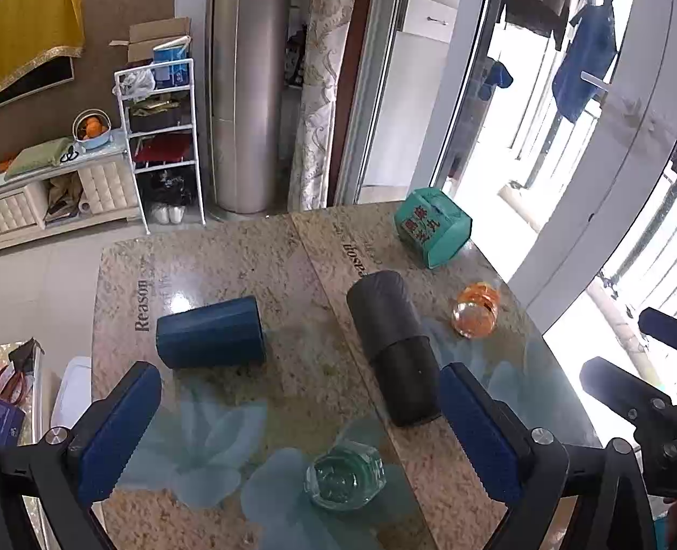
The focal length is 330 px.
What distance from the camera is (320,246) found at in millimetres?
502

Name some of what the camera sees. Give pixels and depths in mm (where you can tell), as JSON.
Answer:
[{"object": "dark blue cup", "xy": [209, 333], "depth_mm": 306}, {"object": "black cylinder flask", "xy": [392, 346], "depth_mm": 333}, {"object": "teal box", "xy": [432, 227], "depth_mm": 462}, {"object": "orange glass jar", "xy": [475, 310]}, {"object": "stone-patterned table", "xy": [225, 548], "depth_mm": 217}, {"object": "clear green glass jar", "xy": [346, 475]}]

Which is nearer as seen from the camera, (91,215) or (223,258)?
(223,258)

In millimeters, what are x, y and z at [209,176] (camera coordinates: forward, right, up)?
(1475, -618, 482)

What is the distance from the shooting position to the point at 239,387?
335 mm

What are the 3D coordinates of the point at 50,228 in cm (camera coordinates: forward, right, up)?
(120.1, -145.5, 23.6)

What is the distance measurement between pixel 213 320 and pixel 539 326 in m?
0.769

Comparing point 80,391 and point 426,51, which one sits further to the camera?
point 426,51

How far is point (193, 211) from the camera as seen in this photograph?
4.923 feet

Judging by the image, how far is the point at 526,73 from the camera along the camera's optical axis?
5.187 ft

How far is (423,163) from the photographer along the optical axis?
3.398 feet

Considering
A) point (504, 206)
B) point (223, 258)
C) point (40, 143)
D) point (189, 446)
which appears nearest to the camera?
point (189, 446)

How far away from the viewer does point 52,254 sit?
1.194 metres

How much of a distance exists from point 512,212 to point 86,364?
8.319 ft

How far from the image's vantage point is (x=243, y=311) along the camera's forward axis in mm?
319

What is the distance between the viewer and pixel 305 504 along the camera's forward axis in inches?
10.43

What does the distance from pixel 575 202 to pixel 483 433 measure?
71.2 centimetres

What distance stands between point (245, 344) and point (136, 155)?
1348 mm
